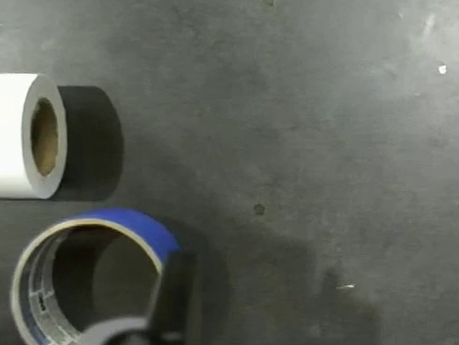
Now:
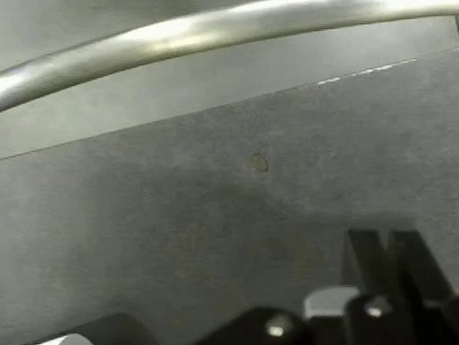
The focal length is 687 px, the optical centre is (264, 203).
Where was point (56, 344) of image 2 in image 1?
[30, 79]
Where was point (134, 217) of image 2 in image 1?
[140, 5]
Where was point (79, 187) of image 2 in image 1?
out of view
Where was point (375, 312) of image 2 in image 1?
on the gripper
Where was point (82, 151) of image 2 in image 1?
out of view
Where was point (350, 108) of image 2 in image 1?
out of view
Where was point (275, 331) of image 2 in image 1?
on the gripper
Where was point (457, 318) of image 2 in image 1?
on the gripper
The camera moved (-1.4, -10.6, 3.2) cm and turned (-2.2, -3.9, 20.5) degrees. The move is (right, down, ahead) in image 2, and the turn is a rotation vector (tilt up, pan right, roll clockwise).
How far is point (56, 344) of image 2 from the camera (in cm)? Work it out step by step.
Same point in image 1: (30, 79)
Lens distortion: small
Corrected for the turn = (30, 79) rotated by (2.2, 3.9, -20.5) degrees = (47, 136)
Shift in y = 136 - 344 = -208 px
Pixels from centre = 136 - 203 = -67 px
Depth = (focal length × move down - pixels from centre × move ahead) / shift = (687 × (-10.6) - (-67) × 3.2) / (-208) = (-7282.2 - (-214.4)) / (-208) = -7067.8 / (-208) = 34.0 cm
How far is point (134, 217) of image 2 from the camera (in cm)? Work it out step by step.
Same point in image 1: (140, 5)
Lens distortion: small
Corrected for the turn = (140, 5) rotated by (2.2, 3.9, -20.5) degrees = (120, 27)
Shift in y = 27 - 217 = -190 px
Pixels from centre = 27 - 203 = -176 px
Depth = (focal length × move down - pixels from centre × move ahead) / shift = (687 × (-10.6) - (-176) × 3.2) / (-190) = (-7282.2 - (-563.2)) / (-190) = -6719 / (-190) = 35.4 cm
